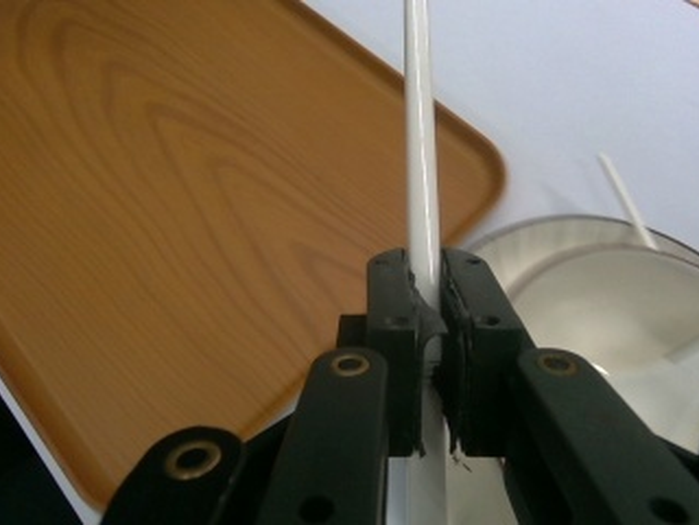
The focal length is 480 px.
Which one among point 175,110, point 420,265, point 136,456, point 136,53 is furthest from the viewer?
point 136,53

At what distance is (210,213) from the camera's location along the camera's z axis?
0.269m

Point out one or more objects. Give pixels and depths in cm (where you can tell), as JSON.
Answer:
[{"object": "wooden tray", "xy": [140, 197], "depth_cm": 27.5}, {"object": "bowl", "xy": [597, 296], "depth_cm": 19.5}, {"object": "chopstick", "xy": [422, 165]}]

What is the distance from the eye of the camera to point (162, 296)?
250 mm

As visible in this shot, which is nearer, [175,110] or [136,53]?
[175,110]

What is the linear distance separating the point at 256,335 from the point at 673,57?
1.101 ft

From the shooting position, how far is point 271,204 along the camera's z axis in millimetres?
270

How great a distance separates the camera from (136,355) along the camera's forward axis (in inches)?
9.35

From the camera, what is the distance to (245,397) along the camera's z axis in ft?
0.744

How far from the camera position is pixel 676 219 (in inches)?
10.29

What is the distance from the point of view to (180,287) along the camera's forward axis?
251 millimetres

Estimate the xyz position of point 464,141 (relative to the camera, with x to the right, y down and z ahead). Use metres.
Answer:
(0.070, -0.073, 0.282)

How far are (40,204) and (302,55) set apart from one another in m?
0.181

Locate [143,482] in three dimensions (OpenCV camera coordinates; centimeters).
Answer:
(-2.3, 2.4, 5.4)

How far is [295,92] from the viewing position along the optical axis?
0.305m

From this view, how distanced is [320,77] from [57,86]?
6.57 inches

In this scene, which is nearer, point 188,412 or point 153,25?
point 188,412

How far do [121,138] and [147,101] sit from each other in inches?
1.21
